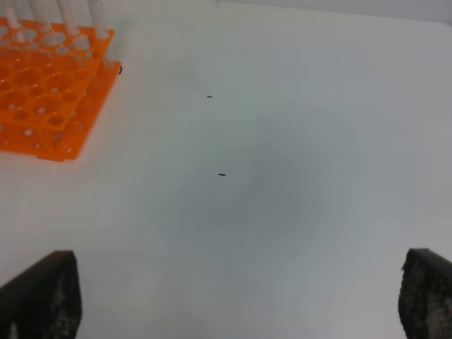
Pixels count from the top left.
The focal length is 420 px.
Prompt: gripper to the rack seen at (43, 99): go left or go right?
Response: left

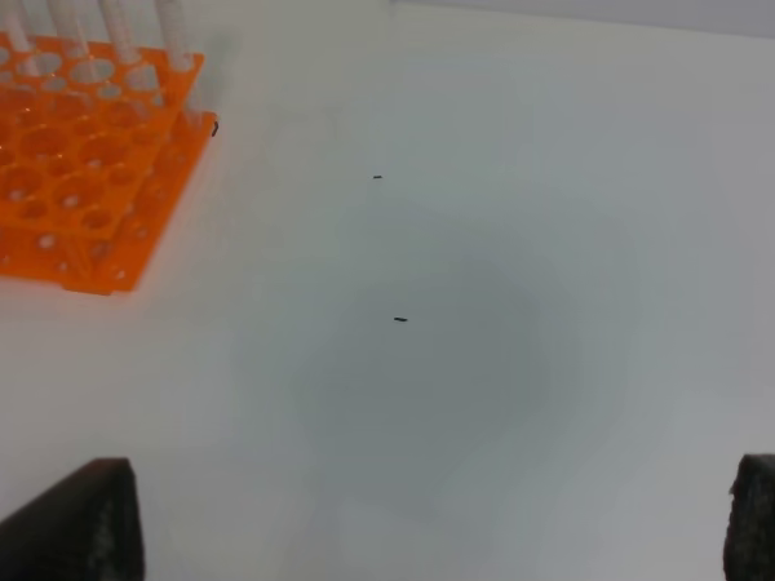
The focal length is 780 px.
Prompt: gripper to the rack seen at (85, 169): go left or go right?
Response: left

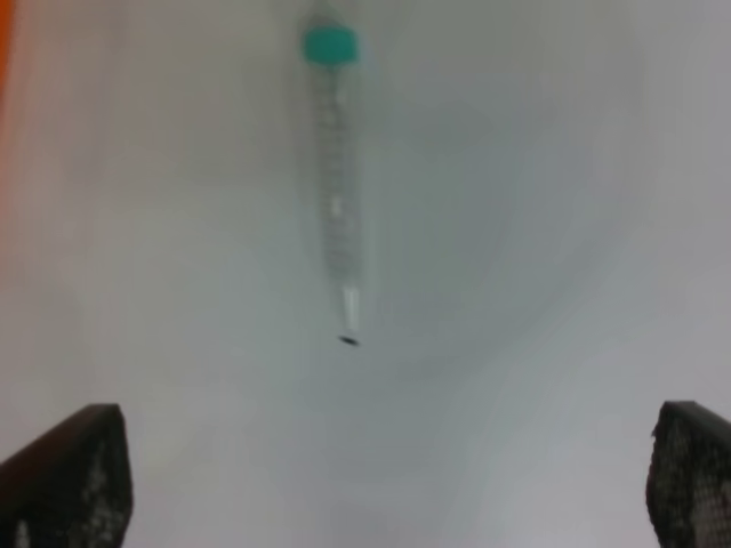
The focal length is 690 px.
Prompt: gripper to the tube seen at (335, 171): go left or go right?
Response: left

